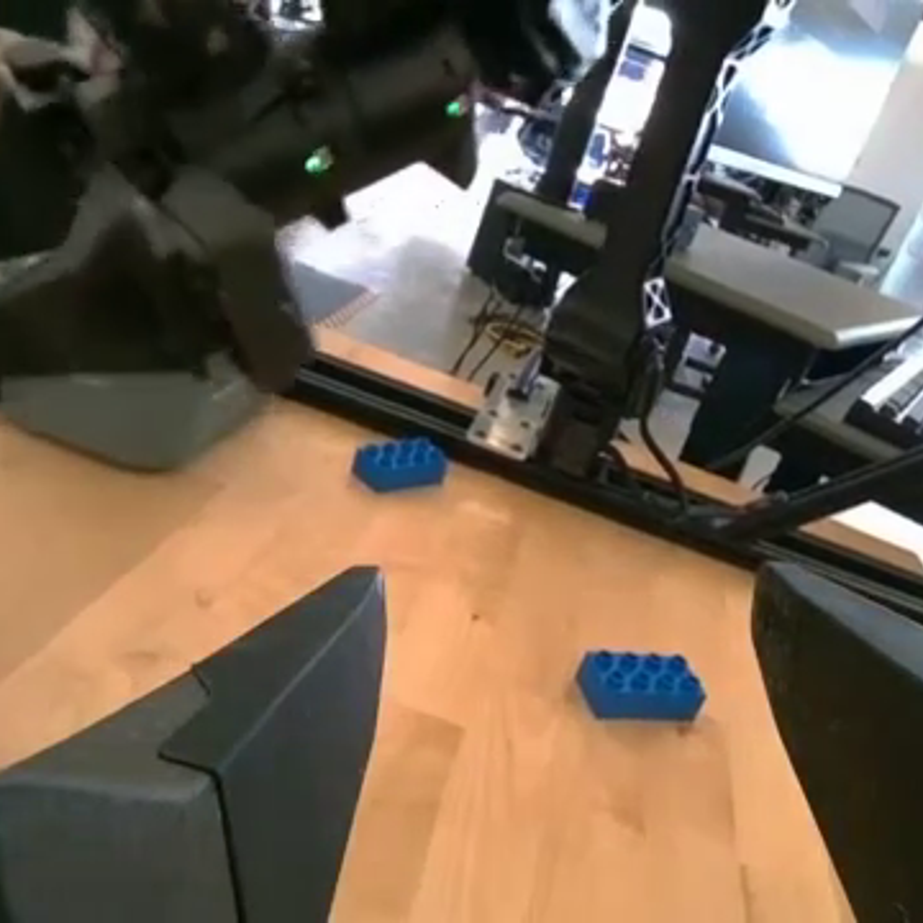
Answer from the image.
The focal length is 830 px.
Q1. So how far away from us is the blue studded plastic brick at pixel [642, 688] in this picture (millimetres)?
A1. It's about 441 mm away.

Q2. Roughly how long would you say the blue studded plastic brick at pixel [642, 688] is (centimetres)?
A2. 6.8 cm, roughly.

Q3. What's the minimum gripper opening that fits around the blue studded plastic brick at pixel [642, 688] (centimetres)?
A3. Around 3.4 cm across.

